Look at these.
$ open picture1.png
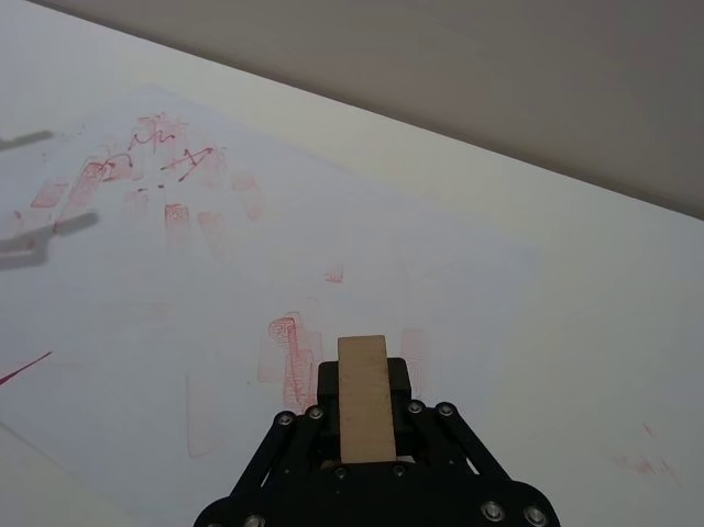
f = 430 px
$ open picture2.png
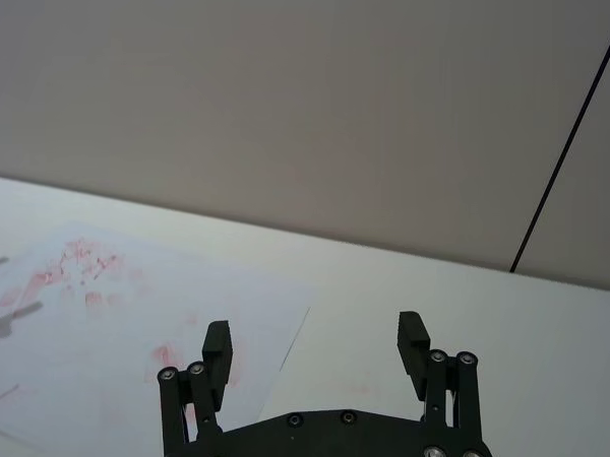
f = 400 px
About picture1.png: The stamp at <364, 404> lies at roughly 142 millimetres from the camera.
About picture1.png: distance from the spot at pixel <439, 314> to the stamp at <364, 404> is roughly 85 millimetres
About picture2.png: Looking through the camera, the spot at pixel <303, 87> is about 389 millimetres away.
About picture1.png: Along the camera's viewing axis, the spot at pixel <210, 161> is 259 millimetres out.
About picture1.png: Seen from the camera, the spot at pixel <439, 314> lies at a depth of 215 millimetres.
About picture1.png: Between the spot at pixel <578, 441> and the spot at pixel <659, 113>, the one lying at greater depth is the spot at pixel <659, 113>.
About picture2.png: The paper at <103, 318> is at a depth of 340 millimetres.
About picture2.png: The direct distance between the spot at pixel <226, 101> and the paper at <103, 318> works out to 238 millimetres.
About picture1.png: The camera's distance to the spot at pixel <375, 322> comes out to 209 millimetres.
